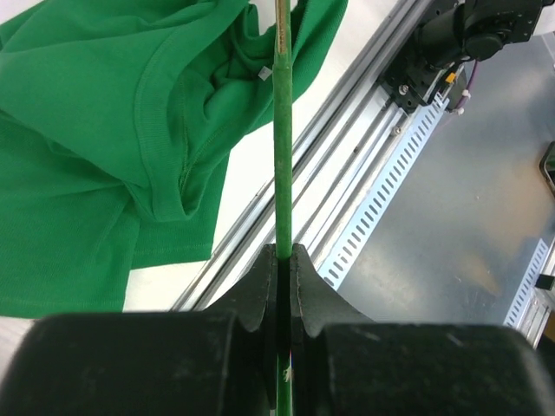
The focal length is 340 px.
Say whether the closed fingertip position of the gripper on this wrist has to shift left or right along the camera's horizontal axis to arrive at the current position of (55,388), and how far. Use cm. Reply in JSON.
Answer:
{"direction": "left", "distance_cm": 2.1}

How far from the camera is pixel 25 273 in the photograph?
259mm

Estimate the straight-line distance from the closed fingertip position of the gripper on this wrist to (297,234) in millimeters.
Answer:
239

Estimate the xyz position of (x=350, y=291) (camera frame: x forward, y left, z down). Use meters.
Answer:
(0.424, -0.086, 0.104)

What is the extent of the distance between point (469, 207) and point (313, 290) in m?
0.522

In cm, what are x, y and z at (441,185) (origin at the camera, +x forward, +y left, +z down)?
(49.7, -23.6, -3.3)

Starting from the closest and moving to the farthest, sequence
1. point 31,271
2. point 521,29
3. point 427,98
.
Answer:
point 31,271, point 521,29, point 427,98

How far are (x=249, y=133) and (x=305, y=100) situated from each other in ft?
0.313

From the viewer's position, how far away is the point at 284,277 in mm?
107

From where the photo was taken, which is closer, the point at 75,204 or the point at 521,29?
the point at 75,204

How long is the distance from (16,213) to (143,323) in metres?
0.291

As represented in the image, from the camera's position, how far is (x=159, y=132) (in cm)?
26.2

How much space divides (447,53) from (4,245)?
50.4 cm

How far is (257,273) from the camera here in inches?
4.21

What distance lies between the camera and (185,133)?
286mm

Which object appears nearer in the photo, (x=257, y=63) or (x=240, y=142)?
(x=257, y=63)

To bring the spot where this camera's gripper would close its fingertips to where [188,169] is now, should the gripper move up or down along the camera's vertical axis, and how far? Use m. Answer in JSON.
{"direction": "up", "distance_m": 0.055}

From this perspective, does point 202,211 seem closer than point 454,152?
Yes

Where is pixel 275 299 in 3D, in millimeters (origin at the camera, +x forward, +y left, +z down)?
(87, 2, 23)

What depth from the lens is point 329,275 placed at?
1.337 feet

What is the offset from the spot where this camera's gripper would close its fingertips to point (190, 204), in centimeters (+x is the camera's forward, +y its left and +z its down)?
(15.4, 8.3, -2.3)

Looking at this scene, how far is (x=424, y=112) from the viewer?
0.476 metres

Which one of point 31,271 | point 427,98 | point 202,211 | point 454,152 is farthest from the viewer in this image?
point 454,152

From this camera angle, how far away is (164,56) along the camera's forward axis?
0.907 feet

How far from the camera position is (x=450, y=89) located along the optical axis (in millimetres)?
499

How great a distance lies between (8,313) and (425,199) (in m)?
0.481

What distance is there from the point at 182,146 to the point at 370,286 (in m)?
0.293
